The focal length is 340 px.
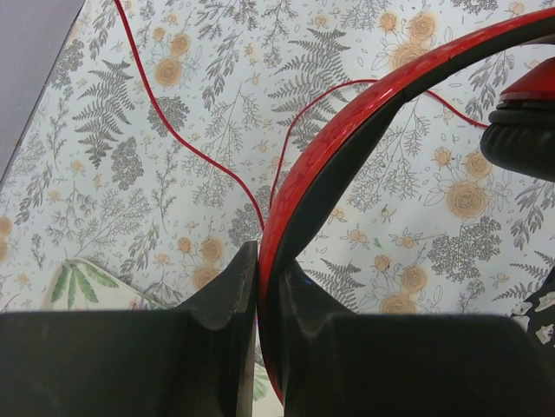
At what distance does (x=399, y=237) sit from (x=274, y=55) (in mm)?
274

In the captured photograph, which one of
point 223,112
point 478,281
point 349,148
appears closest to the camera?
point 349,148

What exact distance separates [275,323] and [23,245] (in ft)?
1.820

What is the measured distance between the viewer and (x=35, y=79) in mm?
519

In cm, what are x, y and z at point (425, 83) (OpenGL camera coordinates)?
(4.6, 3.8, -10.0)

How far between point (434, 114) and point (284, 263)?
35.5cm

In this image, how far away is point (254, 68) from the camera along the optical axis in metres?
0.438

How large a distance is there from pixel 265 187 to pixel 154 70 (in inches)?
9.08

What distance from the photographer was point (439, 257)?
0.383 meters

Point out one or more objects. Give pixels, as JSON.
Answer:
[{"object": "band", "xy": [364, 104]}]

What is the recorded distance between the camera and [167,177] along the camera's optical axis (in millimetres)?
463

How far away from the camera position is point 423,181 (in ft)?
1.275

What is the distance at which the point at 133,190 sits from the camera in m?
0.474

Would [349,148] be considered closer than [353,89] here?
Yes

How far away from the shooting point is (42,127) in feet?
1.685

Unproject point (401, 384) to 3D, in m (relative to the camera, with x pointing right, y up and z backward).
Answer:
(0.011, -0.015, -0.029)

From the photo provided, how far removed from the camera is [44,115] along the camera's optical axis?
1.684ft
